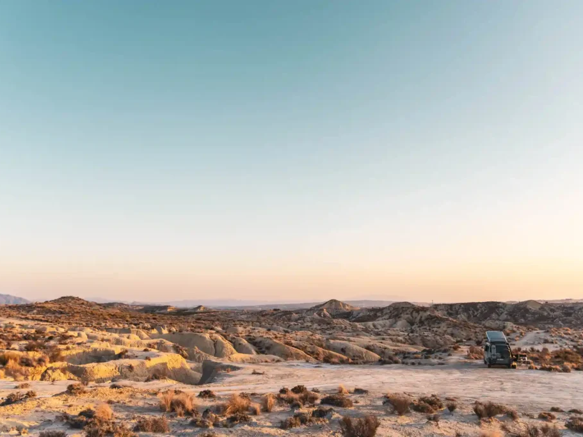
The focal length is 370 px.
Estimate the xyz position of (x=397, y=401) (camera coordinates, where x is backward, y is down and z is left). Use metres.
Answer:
(-15.76, 7.70, -4.40)

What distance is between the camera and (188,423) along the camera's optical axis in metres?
13.0

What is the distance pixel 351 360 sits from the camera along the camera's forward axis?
4334 centimetres

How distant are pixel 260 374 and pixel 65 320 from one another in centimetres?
4020

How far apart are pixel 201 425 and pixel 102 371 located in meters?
14.1

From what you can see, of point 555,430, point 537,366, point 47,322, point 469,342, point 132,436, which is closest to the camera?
point 132,436

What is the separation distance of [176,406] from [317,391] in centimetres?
821

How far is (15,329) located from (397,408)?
38144 mm

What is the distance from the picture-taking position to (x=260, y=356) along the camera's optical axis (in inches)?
1537

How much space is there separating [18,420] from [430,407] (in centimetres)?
1549

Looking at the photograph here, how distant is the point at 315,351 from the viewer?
44396 mm

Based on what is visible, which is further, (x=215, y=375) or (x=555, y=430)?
(x=215, y=375)

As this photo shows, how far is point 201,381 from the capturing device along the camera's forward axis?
2853 cm

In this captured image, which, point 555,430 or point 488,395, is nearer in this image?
point 555,430

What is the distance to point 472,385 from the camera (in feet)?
79.6

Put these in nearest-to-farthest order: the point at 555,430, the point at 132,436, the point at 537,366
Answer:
1. the point at 132,436
2. the point at 555,430
3. the point at 537,366

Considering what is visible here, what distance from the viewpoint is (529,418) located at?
15795 millimetres

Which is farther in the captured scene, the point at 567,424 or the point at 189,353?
the point at 189,353

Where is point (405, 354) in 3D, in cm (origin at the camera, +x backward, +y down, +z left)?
(-4574, 1664, -1377)

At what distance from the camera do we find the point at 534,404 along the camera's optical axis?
60.6 feet

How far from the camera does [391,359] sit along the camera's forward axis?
41.2 meters

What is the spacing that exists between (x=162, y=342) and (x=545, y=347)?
142ft

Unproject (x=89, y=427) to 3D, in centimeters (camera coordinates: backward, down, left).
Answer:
(-1138, 657, 634)
